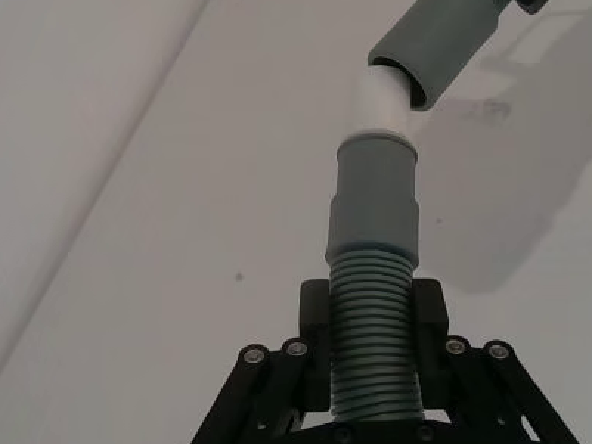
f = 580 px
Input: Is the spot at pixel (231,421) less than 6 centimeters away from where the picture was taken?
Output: No.
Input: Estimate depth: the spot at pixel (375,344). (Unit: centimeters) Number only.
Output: 15.3
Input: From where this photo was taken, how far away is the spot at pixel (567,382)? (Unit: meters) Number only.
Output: 0.254
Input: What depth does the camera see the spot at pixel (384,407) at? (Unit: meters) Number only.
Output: 0.145
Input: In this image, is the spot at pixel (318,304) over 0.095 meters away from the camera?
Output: Yes.
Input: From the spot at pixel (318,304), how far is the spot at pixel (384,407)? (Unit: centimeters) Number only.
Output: 3.2
